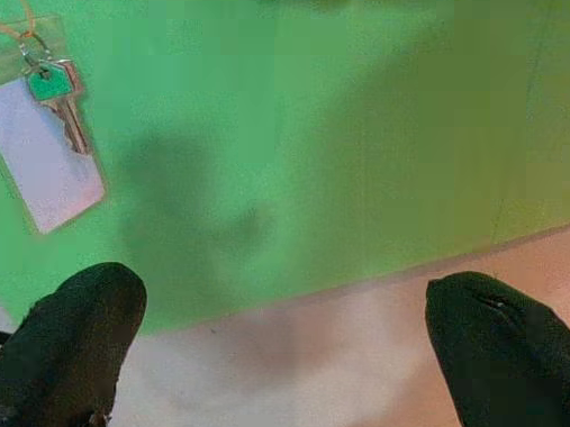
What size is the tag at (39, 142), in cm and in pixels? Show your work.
Physical size: about 7.7 cm
Edges: (9, 82), (76, 215)
Size in pixels = sqrt((76 - 9)^2 + (215 - 82)^2) = 149 px
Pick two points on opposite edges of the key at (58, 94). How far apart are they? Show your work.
Physical size: about 5.0 cm
Edges: (45, 59), (81, 152)
Size in pixels = sqrt((81 - 45)^2 + (152 - 59)^2) = 100 px
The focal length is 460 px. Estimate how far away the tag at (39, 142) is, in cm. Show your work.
Depth = focal length * physical size / size in pixels = 460 * 7.7 / 149 = 23.8 cm
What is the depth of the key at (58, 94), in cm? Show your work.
Depth = focal length * physical size / size in pixels = 460 * 5.0 / 100 = 23.0 cm
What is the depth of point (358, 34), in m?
0.264
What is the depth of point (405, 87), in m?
0.291
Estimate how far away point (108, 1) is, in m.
0.230
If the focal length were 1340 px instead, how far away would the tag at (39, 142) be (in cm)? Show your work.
Depth = focal length * physical size / size in pixels = 1340 * 7.7 / 149 = 69.2 cm
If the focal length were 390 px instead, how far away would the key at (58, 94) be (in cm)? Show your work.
Depth = focal length * physical size / size in pixels = 390 * 5.0 / 100 = 19.5 cm
